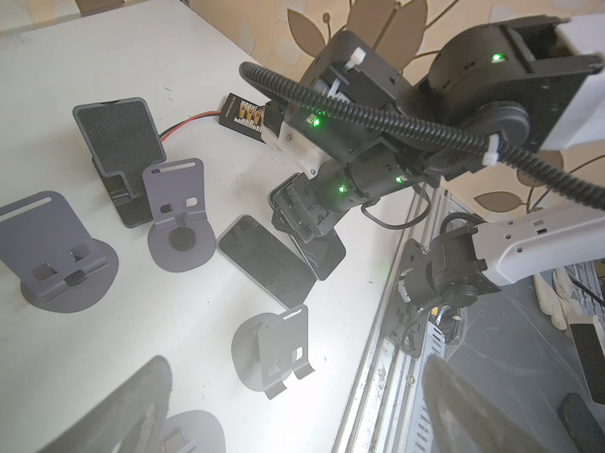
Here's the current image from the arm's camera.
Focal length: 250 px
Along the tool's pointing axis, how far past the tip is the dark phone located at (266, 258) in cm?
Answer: Roughly 25.1 cm.
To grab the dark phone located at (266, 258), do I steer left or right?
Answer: Left, no doubt.
